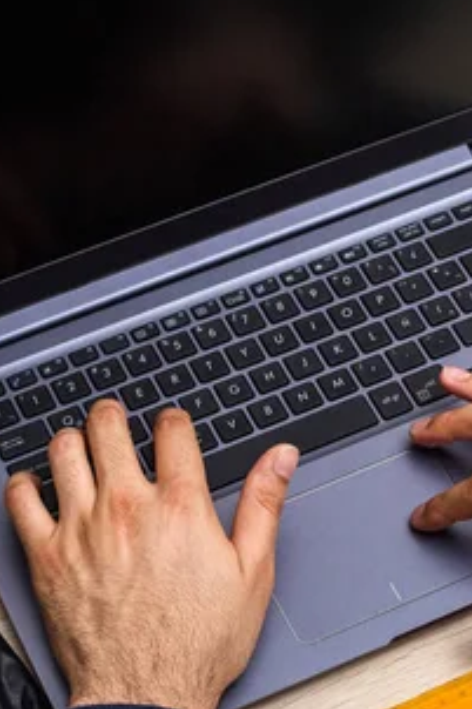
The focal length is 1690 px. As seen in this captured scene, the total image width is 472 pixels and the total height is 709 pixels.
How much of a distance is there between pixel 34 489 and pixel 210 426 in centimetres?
12

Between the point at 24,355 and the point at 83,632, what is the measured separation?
220 millimetres

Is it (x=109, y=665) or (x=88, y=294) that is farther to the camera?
(x=88, y=294)

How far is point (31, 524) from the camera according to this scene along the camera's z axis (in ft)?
3.39

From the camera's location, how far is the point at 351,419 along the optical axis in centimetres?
109

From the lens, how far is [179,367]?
1.11 meters

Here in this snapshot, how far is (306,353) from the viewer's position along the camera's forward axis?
1111 millimetres

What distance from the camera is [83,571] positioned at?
39.7 inches

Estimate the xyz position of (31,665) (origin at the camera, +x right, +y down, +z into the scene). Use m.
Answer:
(-0.12, 0.19, 1.01)

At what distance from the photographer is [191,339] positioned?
1.12 meters

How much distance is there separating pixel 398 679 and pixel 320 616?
59mm

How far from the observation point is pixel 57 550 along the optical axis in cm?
102

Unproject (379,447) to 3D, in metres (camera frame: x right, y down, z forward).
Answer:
(0.09, 0.06, 1.08)

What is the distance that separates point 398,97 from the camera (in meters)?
1.18

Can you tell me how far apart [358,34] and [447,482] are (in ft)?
1.03

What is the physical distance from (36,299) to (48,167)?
3.7 inches

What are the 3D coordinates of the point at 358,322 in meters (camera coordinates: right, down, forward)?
(0.08, -0.02, 1.13)

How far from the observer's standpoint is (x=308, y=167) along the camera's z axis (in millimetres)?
1182

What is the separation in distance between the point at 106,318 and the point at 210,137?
14cm
